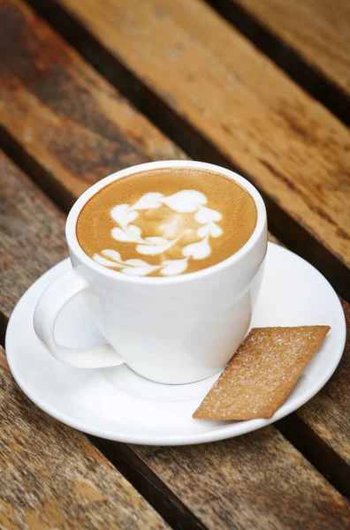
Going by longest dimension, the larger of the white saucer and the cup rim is the white saucer.
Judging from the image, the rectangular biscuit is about 2.8 inches long.
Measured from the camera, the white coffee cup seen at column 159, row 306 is 18.4 inches away.
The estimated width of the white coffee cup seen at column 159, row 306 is 3.8 inches.
